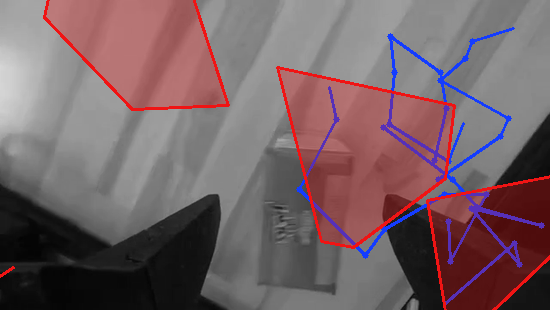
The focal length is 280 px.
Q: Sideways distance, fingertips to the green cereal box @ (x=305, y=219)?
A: 0.003 metres right
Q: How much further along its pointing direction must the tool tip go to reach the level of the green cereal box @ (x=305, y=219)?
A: 0.019 metres
